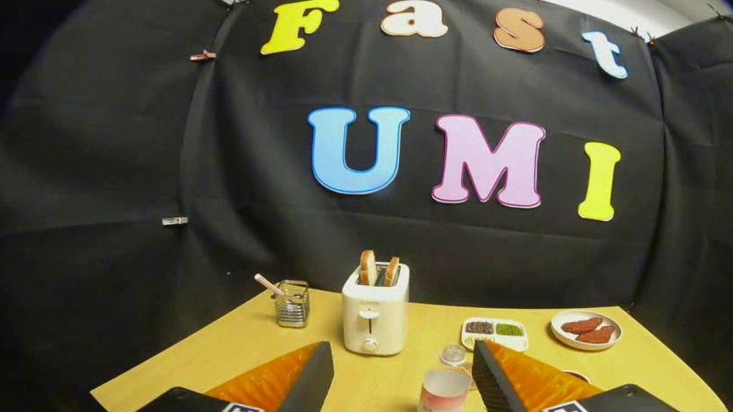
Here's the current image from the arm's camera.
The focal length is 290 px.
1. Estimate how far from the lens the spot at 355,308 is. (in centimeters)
Roughly 48.6 cm.
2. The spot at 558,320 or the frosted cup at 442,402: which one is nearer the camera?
Going with the frosted cup at 442,402.
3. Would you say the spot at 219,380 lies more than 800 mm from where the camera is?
No
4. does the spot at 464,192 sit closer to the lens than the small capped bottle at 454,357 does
No
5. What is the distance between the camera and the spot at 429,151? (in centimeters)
Approximately 84.3 cm.
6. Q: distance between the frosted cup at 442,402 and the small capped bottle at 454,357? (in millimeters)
Estimated: 69 mm.
